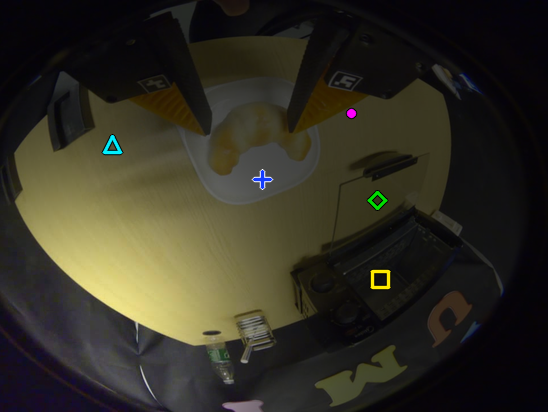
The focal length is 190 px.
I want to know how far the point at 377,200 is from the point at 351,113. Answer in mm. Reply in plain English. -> As the crow flies, the point at 377,200 to the point at 351,113 is 195 millimeters.
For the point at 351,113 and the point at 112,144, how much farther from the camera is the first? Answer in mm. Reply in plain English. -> Depth-wise, the point at 351,113 exceeds the point at 112,144 by 86 millimeters.
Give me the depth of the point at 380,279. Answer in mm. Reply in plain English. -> The distance between the camera and the point at 380,279 comes out to 439 millimeters.
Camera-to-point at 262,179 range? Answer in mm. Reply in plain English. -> From the lens, the point at 262,179 is about 199 millimeters away.
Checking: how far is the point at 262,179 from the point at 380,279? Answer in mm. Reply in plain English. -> The direct distance between the point at 262,179 and the point at 380,279 works out to 501 millimeters.
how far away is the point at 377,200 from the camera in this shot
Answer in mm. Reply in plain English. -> In camera coordinates, the point at 377,200 has a depth of 316 millimeters.
